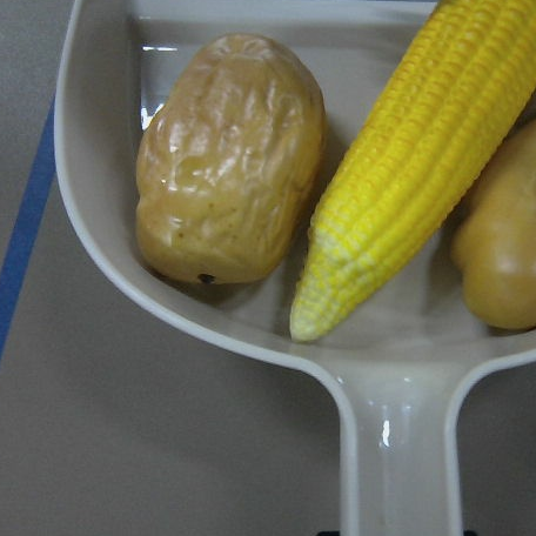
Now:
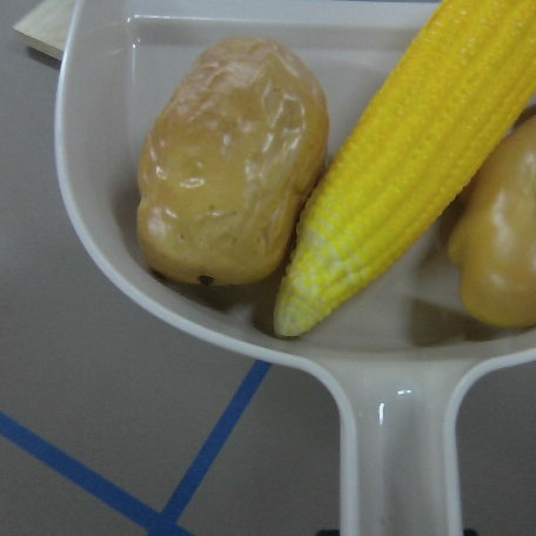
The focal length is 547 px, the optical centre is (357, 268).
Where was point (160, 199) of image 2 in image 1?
moved
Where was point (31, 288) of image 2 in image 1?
out of view
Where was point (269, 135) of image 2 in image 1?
moved
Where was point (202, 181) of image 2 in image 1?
moved
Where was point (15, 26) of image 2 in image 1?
out of view
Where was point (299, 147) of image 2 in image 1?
moved
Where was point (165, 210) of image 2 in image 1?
moved
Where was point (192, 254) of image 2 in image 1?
moved
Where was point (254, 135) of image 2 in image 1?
moved
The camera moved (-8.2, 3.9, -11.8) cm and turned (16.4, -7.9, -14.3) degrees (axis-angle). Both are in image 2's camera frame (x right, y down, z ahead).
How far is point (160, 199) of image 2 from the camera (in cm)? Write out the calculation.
In image 1: it moved, so can't triangulate
Estimated depth ≈ 17.4 cm
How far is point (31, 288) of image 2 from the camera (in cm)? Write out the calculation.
In image 1: out of view, so can't triangulate
Estimated depth ≈ 34.8 cm
